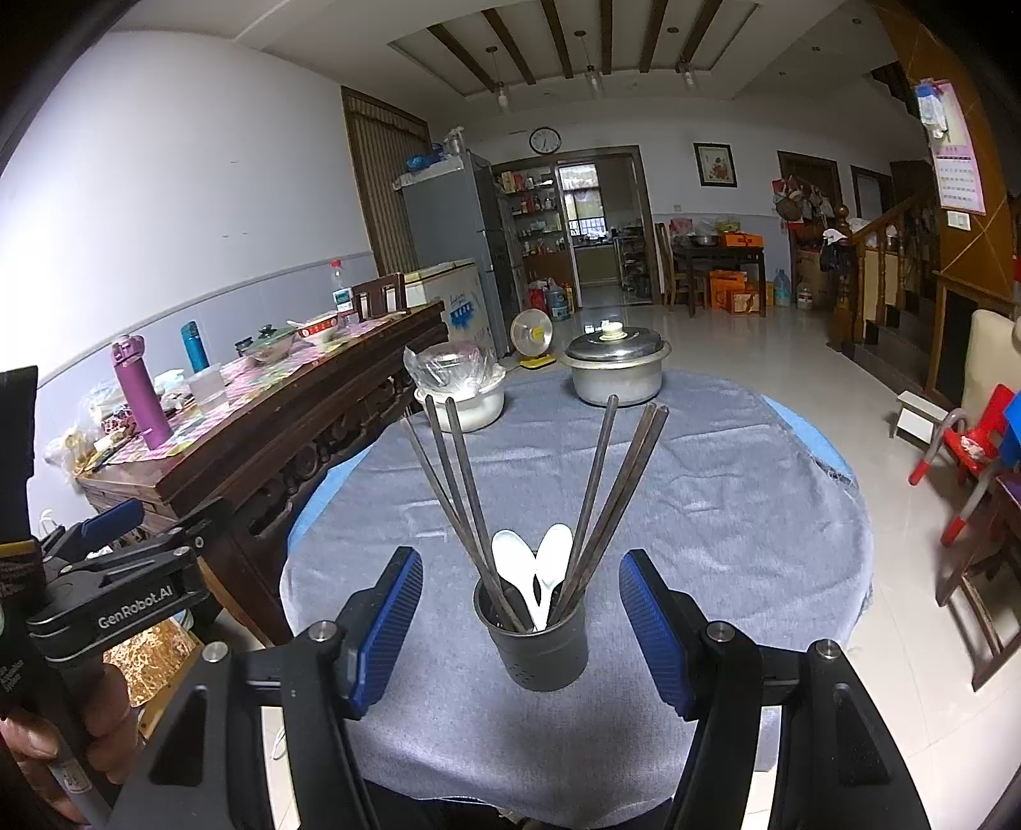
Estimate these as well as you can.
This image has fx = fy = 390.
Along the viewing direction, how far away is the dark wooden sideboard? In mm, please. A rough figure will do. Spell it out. five hundred forty-two millimetres
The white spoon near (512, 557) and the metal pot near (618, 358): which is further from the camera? the metal pot
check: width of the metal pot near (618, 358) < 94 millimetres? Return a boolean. false
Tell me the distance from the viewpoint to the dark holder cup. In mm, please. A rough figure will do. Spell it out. two hundred fifty-three millimetres
